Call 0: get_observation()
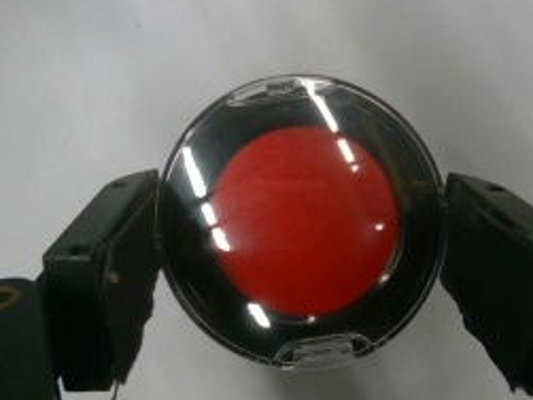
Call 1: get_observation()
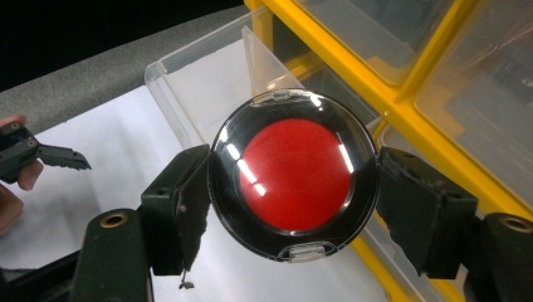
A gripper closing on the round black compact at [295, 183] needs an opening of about 2.1 inches.
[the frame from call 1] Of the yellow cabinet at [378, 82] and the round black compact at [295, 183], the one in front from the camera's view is the round black compact.
